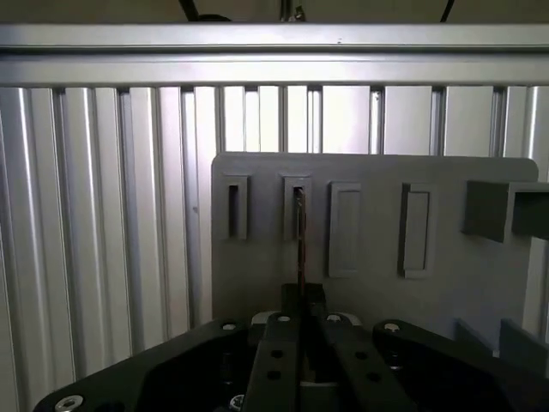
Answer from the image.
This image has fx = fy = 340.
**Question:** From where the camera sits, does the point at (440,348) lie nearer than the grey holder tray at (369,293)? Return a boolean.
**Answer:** true

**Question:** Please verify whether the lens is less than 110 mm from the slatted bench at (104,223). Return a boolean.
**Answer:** false

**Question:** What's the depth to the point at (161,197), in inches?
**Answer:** 8.5

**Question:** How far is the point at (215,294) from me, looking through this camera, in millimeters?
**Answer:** 215

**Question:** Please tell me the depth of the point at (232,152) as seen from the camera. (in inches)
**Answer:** 8.2

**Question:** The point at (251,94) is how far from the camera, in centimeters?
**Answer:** 21.2

